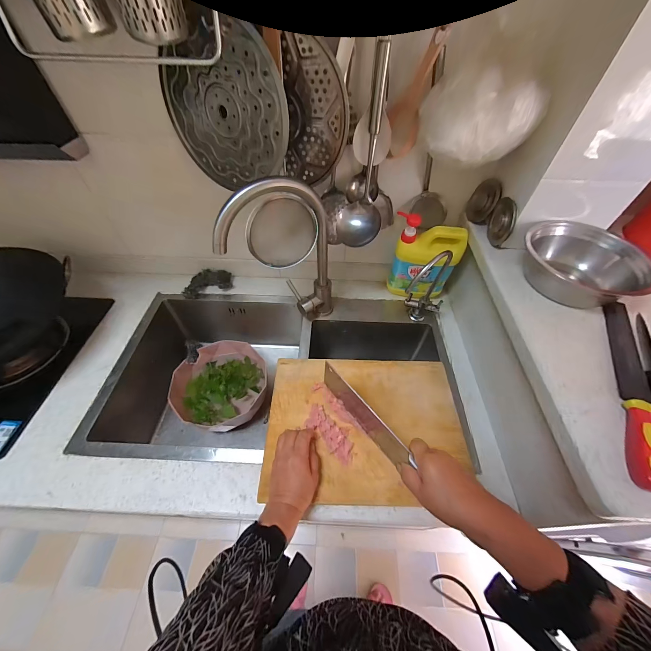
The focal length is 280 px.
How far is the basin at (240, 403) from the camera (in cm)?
76.6
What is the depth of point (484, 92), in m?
0.346
